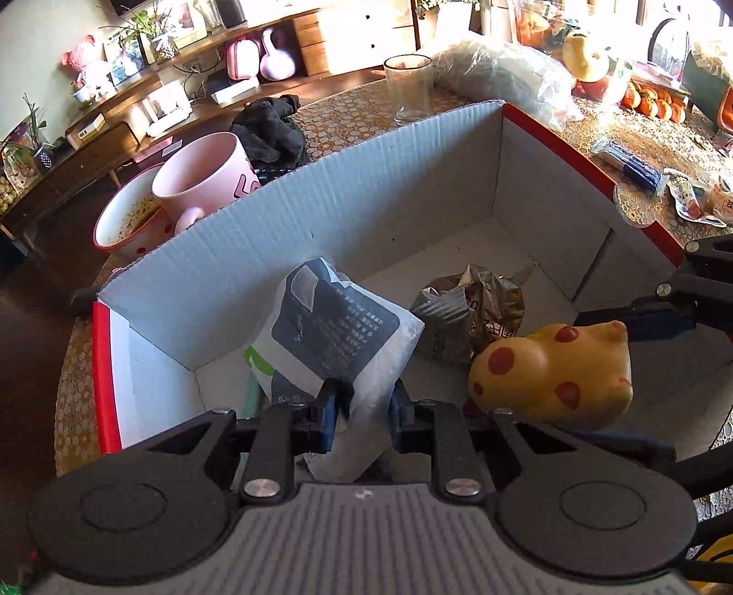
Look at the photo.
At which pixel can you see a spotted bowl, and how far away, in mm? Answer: (123, 224), 311mm
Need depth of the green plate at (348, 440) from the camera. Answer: Not in view
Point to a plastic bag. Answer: (504, 83)
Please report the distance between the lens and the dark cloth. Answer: 330mm
